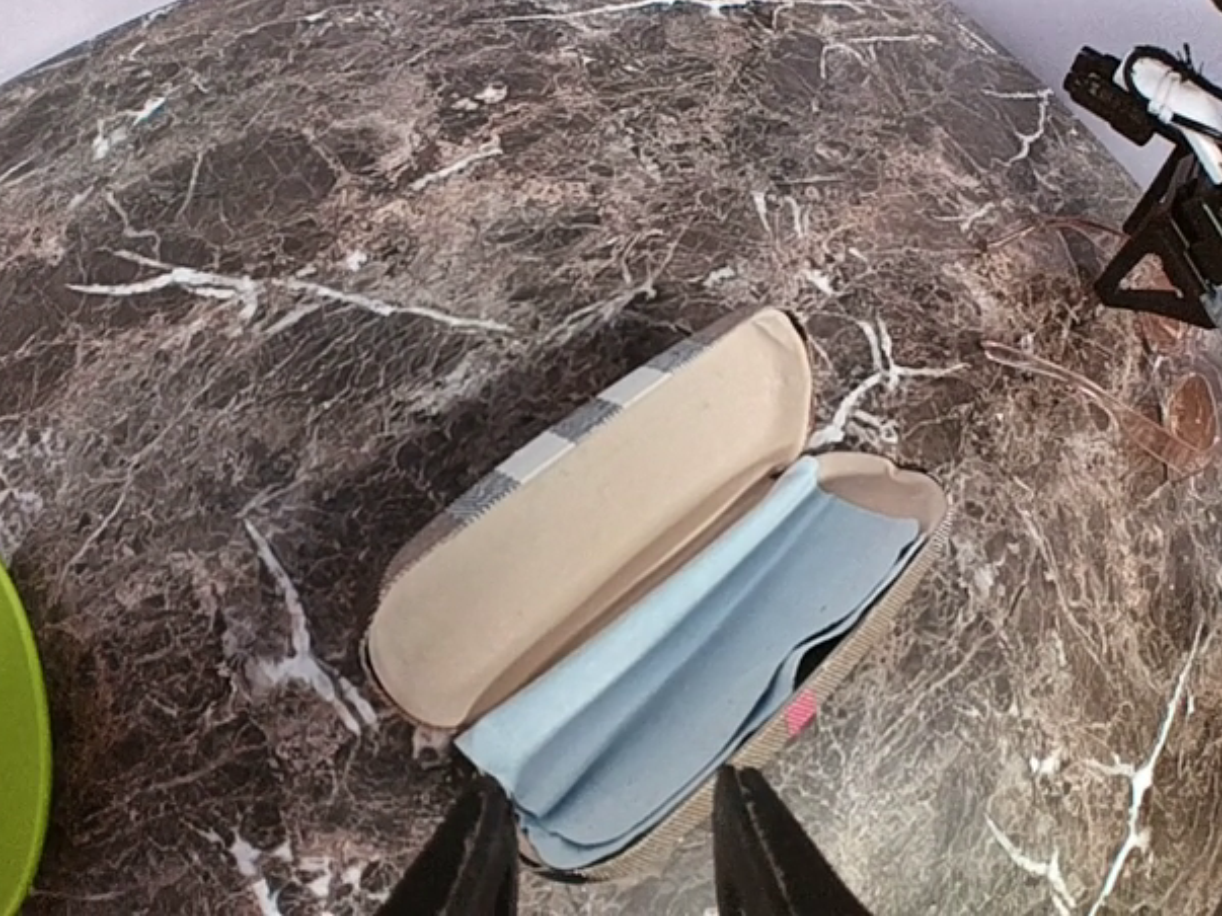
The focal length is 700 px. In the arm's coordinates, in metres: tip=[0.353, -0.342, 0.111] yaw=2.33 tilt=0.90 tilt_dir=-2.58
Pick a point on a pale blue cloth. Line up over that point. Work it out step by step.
Pale blue cloth: at (598, 748)
Spot straight below the gripper: (545, 780)
Gap right in the picture ≈ 0.014 m
Gap up in the picture ≈ 0.009 m
Picture right, in the arm's axes = (cos(yaw), sin(yaw)) = (cos(2.33), sin(2.33)) = (-0.688, 0.725)
Picture up, in the arm's axes = (-sin(yaw), cos(yaw)) = (-0.725, -0.688)
Move = gap right × picture right + gap up × picture up = 0.014 × (-0.688, 0.725) + 0.009 × (-0.725, -0.688) = (-0.016, 0.004) m
New position = tip + move = (0.353, -0.342) + (-0.016, 0.004) = (0.337, -0.338) m
Length of the move = √((-0.016)² + 0.004²) = 0.016 m
Lined up before moving (within 0.02 m)? 0.016 < 0.02, so yes
